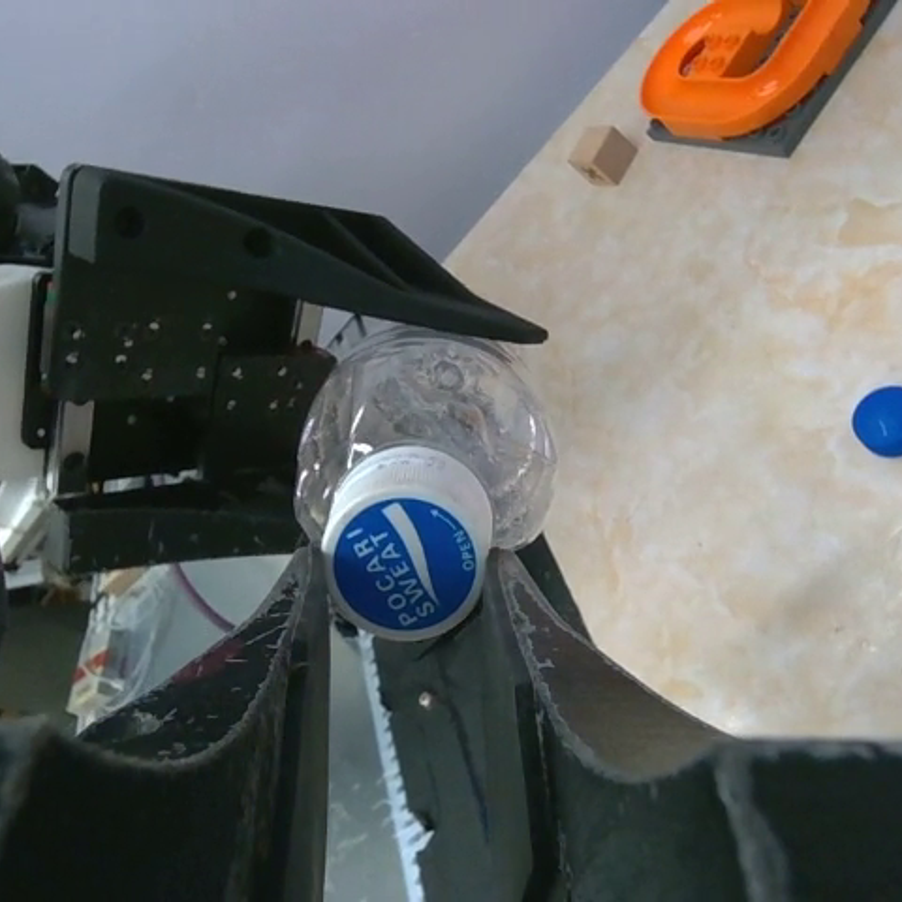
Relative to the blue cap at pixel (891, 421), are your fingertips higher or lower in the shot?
lower
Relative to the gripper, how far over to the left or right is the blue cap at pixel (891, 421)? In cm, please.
right by 20.0 centimetres
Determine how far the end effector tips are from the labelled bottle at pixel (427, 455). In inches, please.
0.8 inches
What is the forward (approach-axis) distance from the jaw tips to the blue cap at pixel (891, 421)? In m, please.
0.154 metres
